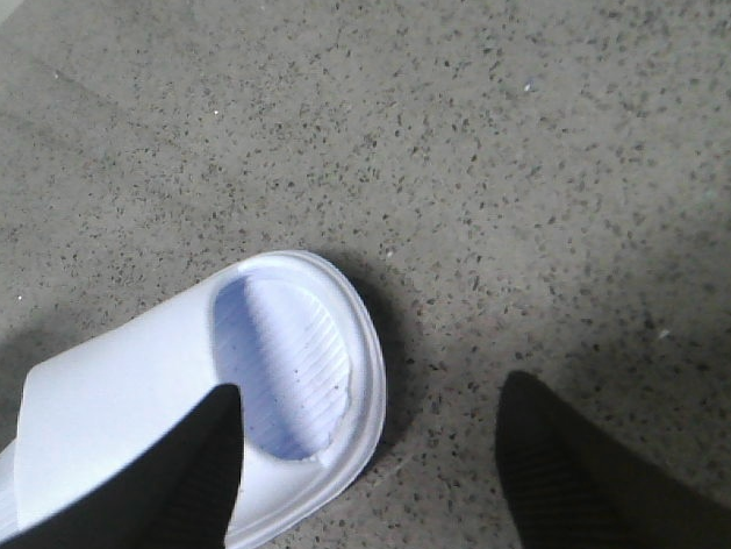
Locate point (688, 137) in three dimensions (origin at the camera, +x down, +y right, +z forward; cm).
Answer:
(-4.1, 9.6, 17.0)

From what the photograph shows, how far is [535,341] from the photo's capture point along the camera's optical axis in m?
0.176

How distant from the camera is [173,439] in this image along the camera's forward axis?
9.1 cm

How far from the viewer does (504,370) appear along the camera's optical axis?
0.178 metres

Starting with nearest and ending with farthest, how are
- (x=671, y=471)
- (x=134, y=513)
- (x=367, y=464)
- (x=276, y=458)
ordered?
(x=134, y=513) → (x=671, y=471) → (x=276, y=458) → (x=367, y=464)

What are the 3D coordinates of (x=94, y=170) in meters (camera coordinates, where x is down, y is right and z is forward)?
(-0.062, -0.162, 0.344)

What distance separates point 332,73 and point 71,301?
0.190 meters

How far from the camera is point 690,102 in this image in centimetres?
17.2

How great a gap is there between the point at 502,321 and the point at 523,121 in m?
0.072

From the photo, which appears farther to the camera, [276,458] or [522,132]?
[522,132]

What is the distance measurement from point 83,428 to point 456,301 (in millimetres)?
131

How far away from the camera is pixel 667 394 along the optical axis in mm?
153

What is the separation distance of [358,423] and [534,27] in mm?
155

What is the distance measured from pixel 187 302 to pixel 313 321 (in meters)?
0.048

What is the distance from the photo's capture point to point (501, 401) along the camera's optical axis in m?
0.112

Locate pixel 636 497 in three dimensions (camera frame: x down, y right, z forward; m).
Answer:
(0.027, 0.033, 0.071)

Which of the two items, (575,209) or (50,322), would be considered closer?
(575,209)

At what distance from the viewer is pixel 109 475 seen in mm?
180

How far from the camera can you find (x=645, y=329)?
0.161 metres

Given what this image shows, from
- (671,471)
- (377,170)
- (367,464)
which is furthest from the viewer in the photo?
(377,170)

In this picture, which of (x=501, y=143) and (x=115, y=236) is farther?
(x=115, y=236)

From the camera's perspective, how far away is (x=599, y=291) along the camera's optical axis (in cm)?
17.0

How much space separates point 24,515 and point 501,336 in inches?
6.28
